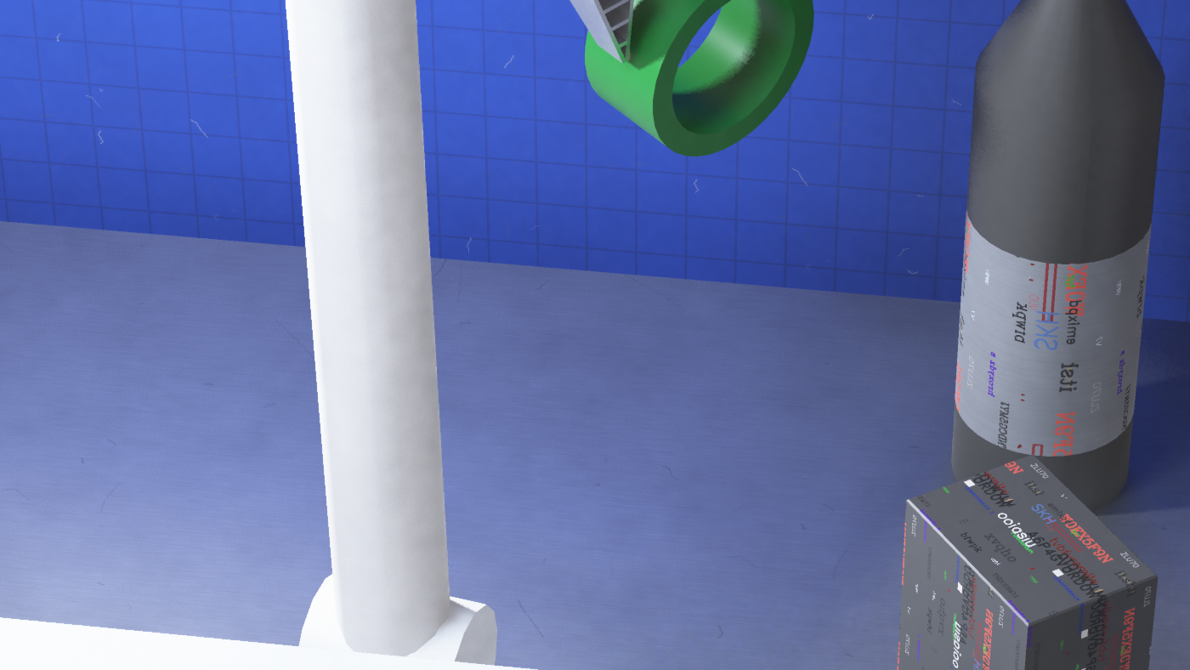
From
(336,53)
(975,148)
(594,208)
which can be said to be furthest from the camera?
(594,208)

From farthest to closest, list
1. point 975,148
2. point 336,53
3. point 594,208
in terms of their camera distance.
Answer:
1. point 594,208
2. point 975,148
3. point 336,53

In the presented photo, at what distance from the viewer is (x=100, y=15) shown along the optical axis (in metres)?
2.189

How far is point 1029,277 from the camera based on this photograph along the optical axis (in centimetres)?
192.4

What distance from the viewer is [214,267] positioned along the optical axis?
7.154ft

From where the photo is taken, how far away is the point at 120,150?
7.351 ft

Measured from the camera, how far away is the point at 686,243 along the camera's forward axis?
222.1cm

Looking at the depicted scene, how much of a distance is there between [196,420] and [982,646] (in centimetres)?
51.6

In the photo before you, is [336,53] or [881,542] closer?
[336,53]

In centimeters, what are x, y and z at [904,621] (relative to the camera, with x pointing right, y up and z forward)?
(13.5, -12.4, 178.0)

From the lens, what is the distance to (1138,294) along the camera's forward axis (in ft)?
6.408

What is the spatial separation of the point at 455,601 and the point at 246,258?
59.0cm

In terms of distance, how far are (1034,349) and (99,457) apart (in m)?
0.472

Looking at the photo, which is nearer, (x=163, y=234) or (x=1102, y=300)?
(x=1102, y=300)

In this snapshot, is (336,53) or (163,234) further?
(163,234)

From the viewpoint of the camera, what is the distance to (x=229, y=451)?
205.5 centimetres

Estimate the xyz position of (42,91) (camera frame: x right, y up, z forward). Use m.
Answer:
(-0.300, 0.132, 2.224)

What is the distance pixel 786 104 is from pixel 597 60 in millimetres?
287

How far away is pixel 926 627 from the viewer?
5.781ft

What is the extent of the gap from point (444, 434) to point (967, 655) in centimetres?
41.3

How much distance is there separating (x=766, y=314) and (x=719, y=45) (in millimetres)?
239

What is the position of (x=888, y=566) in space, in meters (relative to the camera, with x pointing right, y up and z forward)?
(0.142, -0.112, 1.981)

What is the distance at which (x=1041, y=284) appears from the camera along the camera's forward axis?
1924 millimetres
